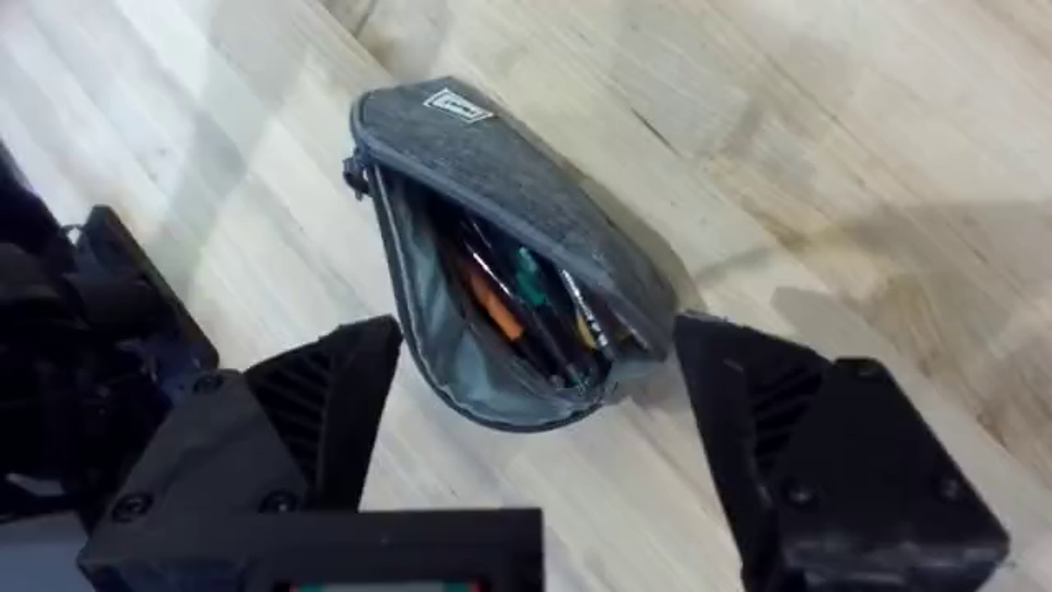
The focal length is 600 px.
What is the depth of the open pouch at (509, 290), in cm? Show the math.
Physical size ~ 20.6 cm
Endpoints: (348, 121), (610, 396)
Size in pixels = sqrt((610 - 348)**2 + (396 - 121)**2) = 380 px
Depth = focal length * physical size / size in pixels = 600 * 20.6 / 380 = 32.5 cm
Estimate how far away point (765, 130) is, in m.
0.317
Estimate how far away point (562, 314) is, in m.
0.342
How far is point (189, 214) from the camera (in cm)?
52.1
